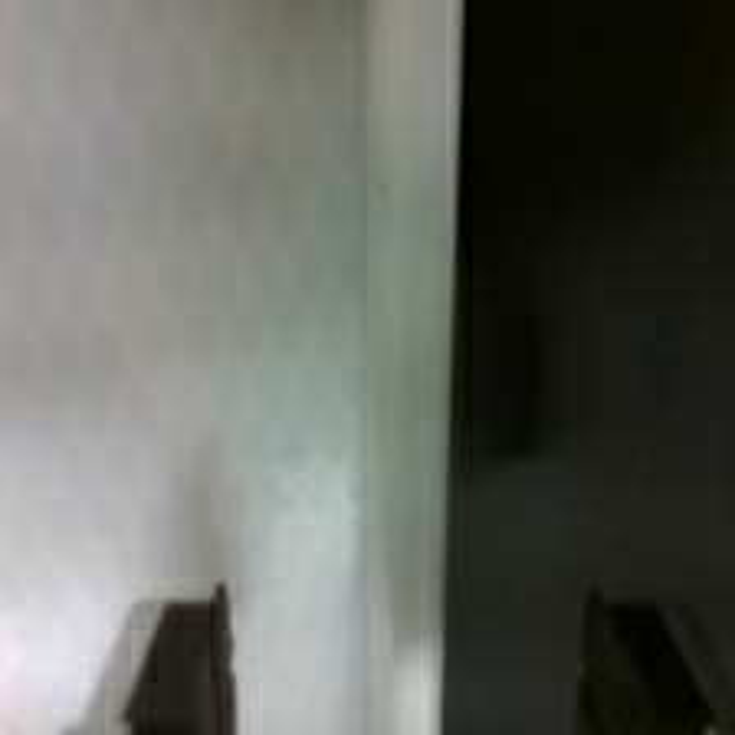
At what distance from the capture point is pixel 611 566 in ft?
0.386

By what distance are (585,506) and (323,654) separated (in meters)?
0.059

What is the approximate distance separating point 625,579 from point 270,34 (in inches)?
3.94

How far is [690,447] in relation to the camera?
0.374 ft

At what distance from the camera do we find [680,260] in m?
0.105

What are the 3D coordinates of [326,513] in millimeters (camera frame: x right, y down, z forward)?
(-9, 17, 103)

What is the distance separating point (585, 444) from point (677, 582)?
0.111ft

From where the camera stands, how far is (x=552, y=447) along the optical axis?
4.30 inches

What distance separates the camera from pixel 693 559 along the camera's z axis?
0.395ft

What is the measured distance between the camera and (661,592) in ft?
0.397

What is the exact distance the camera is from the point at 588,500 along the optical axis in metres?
0.113

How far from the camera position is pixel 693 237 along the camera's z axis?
0.104m

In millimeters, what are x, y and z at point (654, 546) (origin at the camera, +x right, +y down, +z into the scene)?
(64, 24, 118)

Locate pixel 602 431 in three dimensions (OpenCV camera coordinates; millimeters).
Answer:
(49, 8, 110)

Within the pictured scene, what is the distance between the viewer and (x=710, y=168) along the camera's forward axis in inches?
3.98

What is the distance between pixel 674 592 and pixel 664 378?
0.032 m

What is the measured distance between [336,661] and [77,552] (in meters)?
0.052
